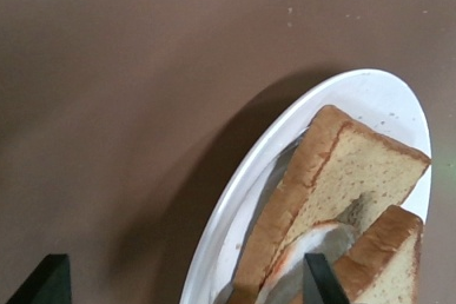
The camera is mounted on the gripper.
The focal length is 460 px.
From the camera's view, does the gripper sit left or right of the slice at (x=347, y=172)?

left

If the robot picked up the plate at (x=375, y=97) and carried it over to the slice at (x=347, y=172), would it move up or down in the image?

down

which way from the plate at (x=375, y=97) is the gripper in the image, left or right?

left

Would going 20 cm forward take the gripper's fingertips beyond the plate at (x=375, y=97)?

yes

